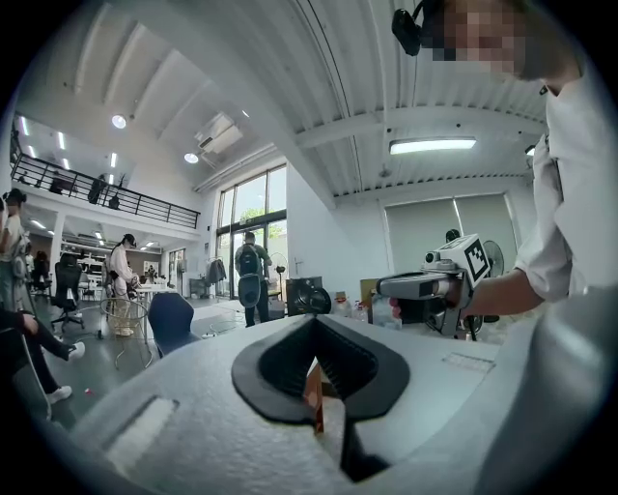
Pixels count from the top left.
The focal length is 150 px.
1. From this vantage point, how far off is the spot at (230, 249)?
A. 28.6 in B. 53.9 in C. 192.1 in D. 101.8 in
C. 192.1 in
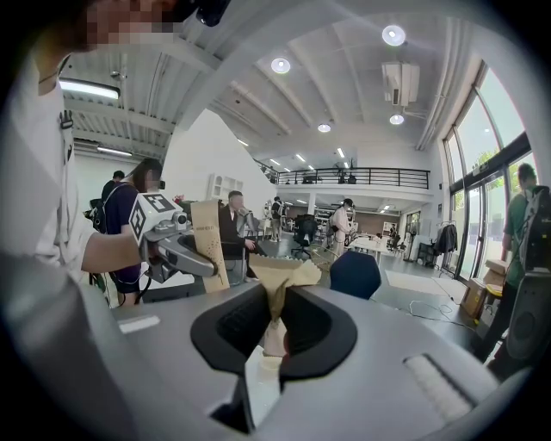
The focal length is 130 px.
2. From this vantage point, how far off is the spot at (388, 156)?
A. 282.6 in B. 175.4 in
B. 175.4 in
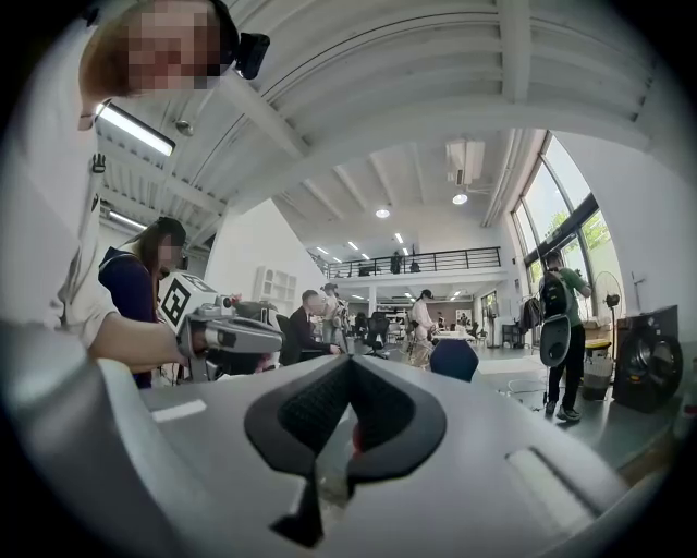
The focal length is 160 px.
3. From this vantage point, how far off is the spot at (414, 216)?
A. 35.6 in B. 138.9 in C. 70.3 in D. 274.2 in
D. 274.2 in
